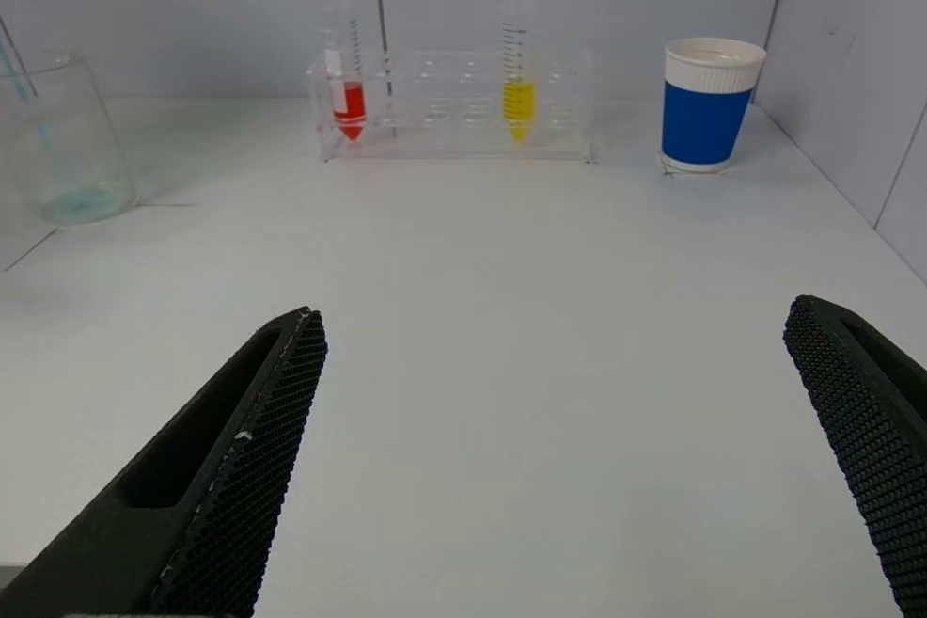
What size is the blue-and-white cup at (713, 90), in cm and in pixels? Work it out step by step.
Physical size: about 10.9 cm
Edges: (709, 171), (716, 39)
Apparent size = sqrt((716 - 709)^2 + (171 - 39)^2) = 132 px
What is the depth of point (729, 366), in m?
0.325
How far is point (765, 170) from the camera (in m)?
0.523
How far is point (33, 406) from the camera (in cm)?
30.1
